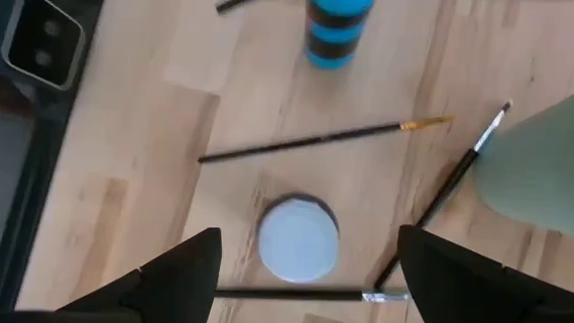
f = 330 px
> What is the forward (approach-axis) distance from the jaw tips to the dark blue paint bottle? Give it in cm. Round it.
Approximately 7 cm.
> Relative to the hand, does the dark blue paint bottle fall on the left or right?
Right.
